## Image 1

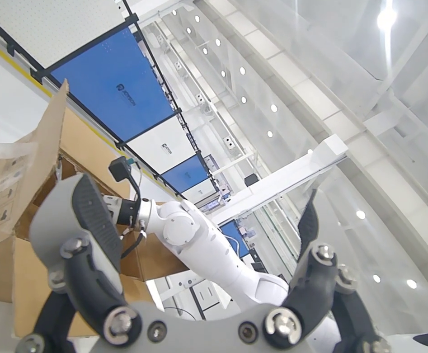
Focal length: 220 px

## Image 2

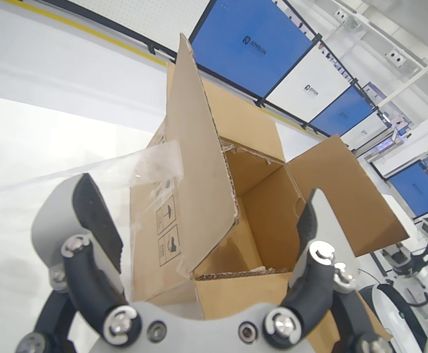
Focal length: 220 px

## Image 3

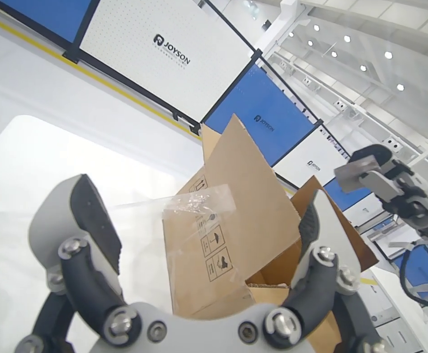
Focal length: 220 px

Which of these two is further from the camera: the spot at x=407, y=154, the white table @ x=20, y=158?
The spot at x=407, y=154.
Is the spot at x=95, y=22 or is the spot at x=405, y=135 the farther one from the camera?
The spot at x=405, y=135.
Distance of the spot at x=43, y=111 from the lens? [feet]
4.2 feet.
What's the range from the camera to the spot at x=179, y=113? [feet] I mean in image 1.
11.4 feet.
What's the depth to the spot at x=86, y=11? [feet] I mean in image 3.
5.6 feet.
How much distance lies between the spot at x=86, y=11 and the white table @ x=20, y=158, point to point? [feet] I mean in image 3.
6.8 feet.
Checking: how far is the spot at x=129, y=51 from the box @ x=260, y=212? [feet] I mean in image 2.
7.0 feet.
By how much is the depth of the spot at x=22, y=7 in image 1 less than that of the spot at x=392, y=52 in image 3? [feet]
13.0 feet.
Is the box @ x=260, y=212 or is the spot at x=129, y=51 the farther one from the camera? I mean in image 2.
The spot at x=129, y=51.
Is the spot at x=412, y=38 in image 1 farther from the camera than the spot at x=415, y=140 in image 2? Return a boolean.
False
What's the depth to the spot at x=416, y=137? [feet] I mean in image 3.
18.2 feet.
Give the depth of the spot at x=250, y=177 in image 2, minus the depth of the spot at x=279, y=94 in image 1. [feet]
-21.4 feet.
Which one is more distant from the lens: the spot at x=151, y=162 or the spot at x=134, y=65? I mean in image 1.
The spot at x=151, y=162.
